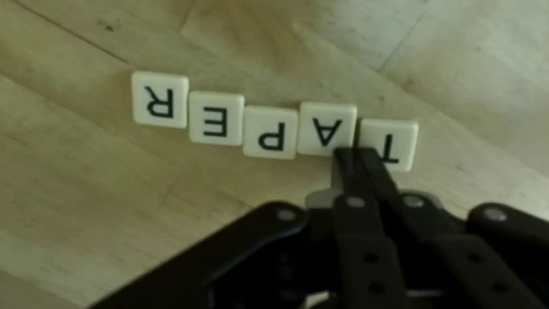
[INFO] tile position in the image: [325, 121]
